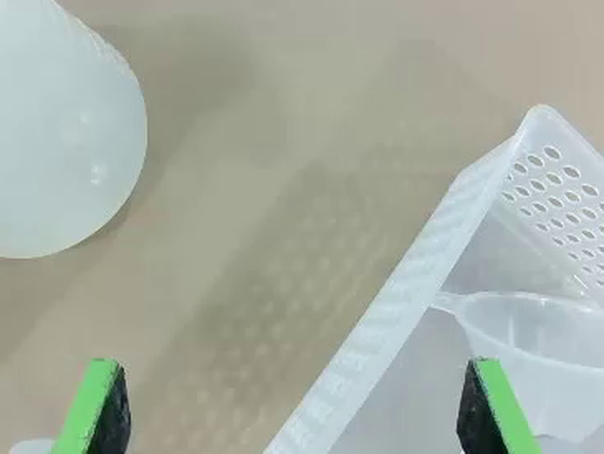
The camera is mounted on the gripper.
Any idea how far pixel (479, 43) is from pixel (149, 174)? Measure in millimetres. 184mm.
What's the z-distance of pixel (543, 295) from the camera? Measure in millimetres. 297mm.
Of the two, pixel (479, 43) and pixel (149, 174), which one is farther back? Pixel (479, 43).
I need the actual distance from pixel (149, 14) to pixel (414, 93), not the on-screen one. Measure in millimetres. 135mm.
